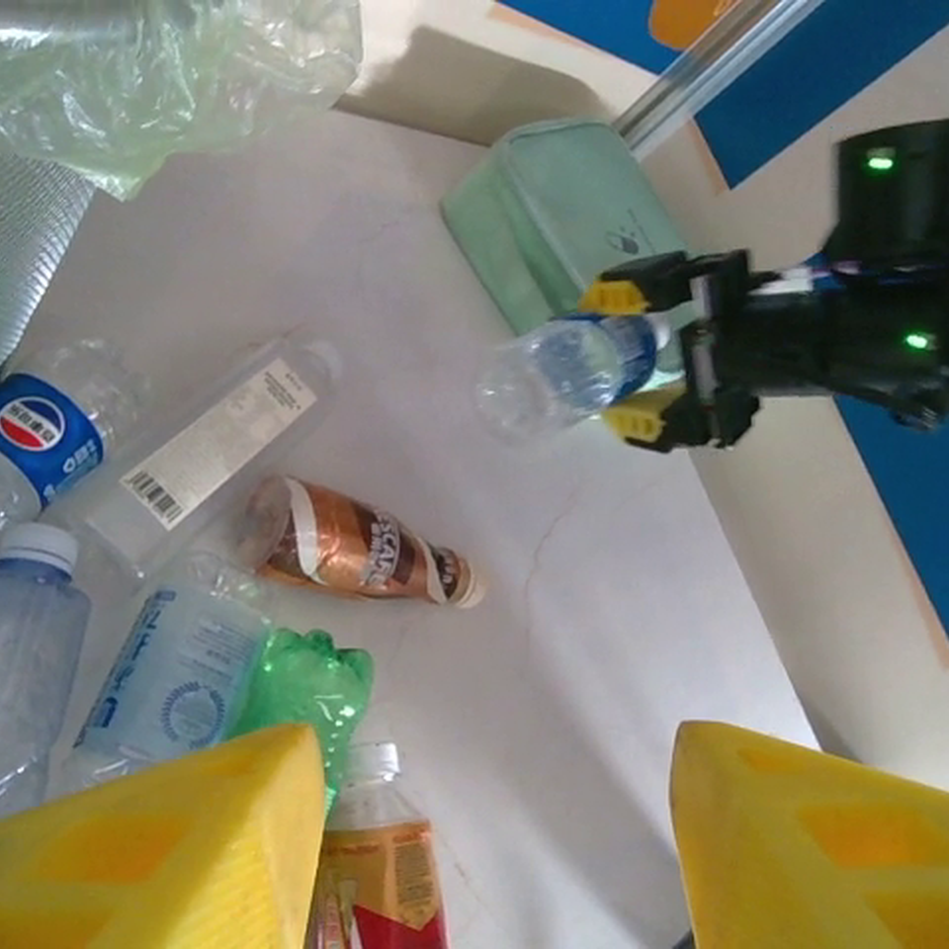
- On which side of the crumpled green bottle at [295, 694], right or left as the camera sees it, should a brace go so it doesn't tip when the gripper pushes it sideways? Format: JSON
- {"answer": "left"}
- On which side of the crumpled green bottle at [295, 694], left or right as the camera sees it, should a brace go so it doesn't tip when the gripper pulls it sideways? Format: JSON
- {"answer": "right"}
